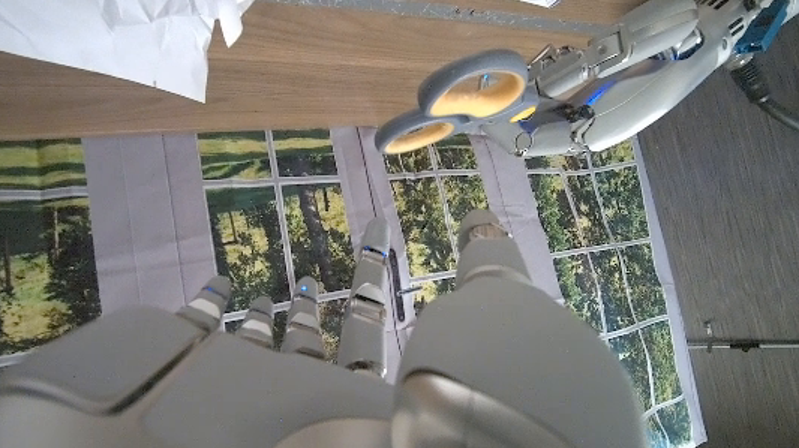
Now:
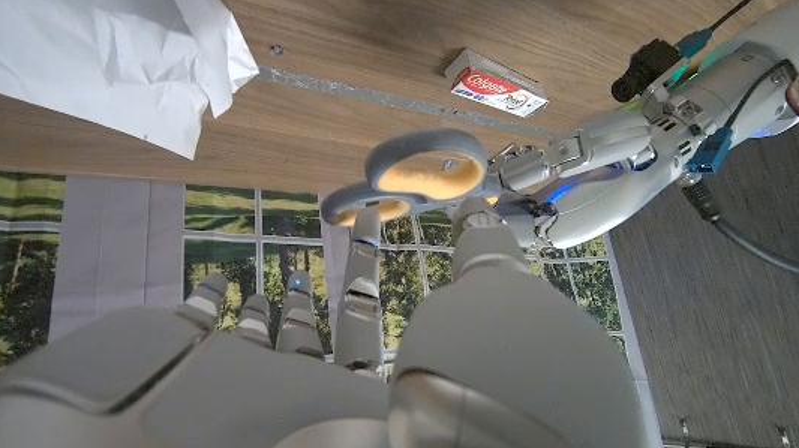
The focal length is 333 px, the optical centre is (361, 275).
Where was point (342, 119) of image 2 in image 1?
[350, 37]
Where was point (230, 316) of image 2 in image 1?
[260, 260]
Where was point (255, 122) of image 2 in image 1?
[262, 53]
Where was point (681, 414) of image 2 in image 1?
[706, 316]
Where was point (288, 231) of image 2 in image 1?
[304, 170]
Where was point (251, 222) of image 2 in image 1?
[266, 165]
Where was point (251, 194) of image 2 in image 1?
[262, 136]
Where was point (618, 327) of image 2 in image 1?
[645, 234]
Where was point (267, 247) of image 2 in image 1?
[286, 190]
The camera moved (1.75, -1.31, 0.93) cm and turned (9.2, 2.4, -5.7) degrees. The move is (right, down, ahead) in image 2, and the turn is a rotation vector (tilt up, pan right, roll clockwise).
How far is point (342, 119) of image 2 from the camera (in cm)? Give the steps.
Match in image 1: (350, 37)
Lens distortion: small, but non-square pixels can throw off triangulation
Depth by eye ≈ 44.7 cm
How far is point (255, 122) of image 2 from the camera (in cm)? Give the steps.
Match in image 1: (262, 53)
Lens distortion: small, but non-square pixels can throw off triangulation
Depth by eye ≈ 42.8 cm
